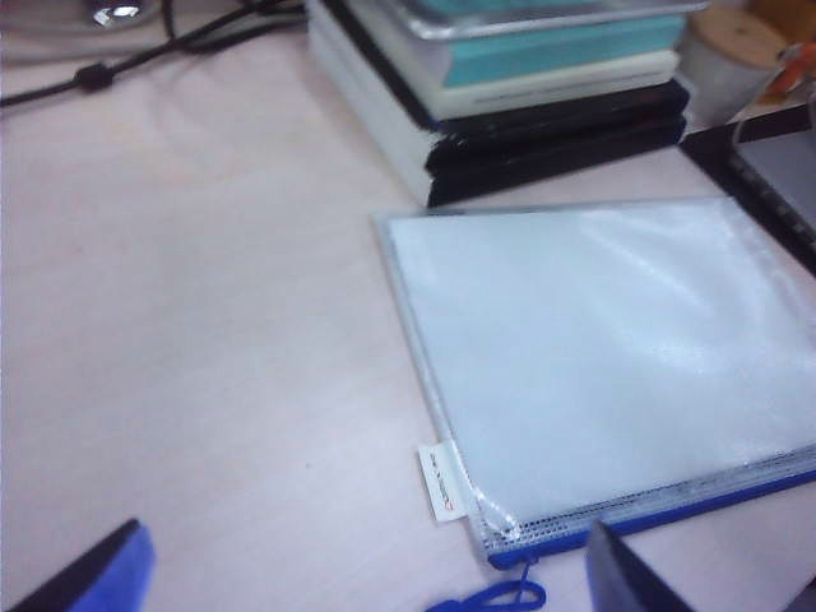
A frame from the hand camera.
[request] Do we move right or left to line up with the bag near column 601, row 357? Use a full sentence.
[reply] Relative to the gripper, the bag near column 601, row 357 is on the right.
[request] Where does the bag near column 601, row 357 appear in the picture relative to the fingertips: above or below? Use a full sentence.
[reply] The bag near column 601, row 357 appears above the fingertips in the picture.
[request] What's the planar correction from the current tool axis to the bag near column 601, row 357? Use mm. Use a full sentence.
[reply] It's 127 mm to the right and 135 mm down in the gripper's frame.
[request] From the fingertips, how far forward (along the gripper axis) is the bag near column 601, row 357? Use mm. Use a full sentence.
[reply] Only counting the approach direction, the bag near column 601, row 357 is forward of the fingertip plane by 254 mm.
